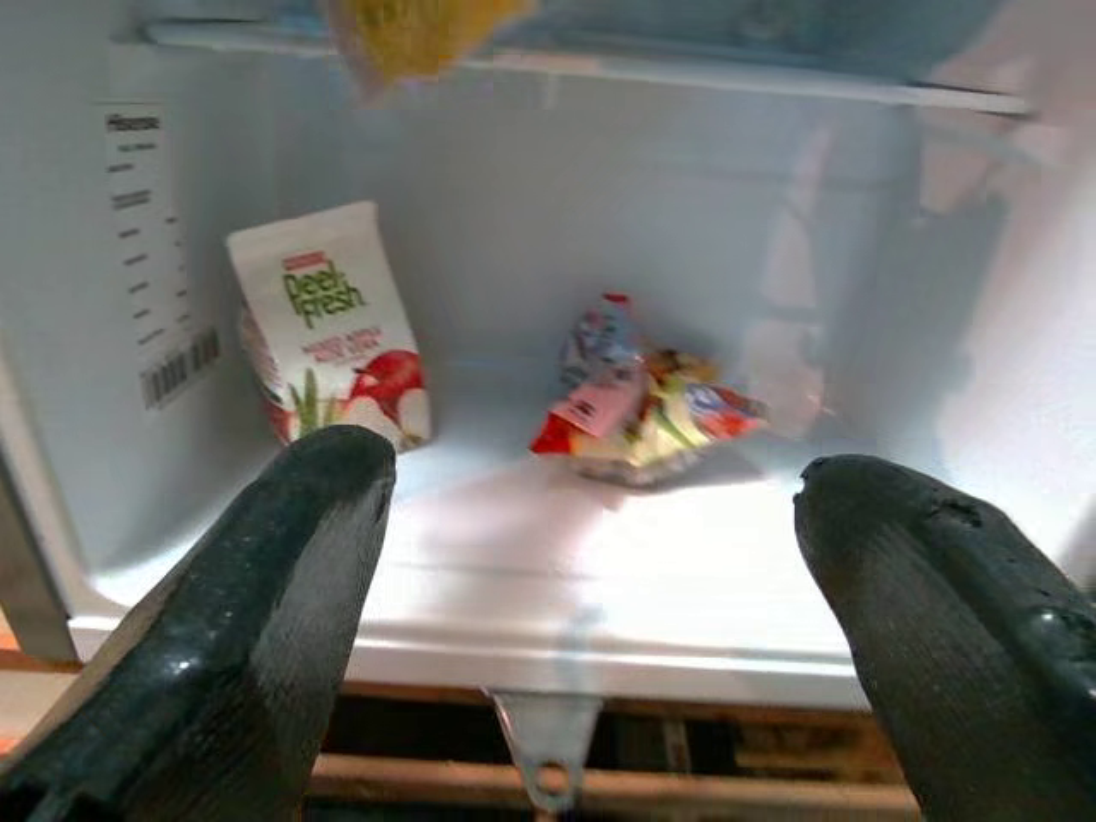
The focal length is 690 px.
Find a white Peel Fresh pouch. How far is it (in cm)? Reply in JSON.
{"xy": [327, 326], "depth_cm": 30.9}
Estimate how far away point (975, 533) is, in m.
0.070
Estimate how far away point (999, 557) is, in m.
0.067
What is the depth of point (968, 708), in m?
0.066
